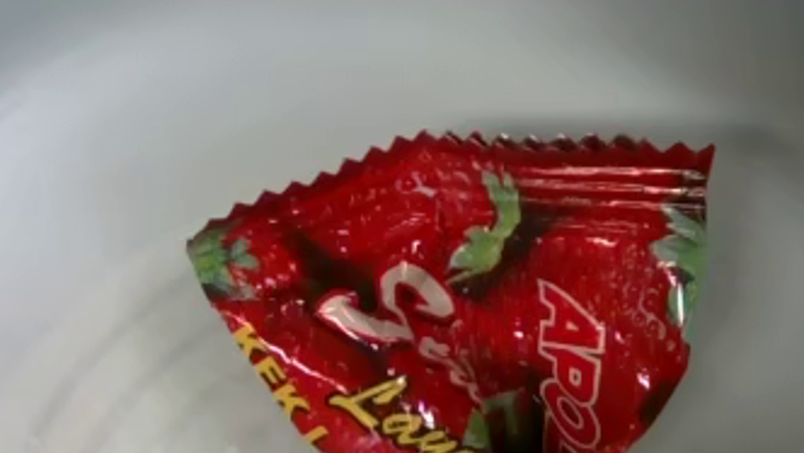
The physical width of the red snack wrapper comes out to 53 millimeters.
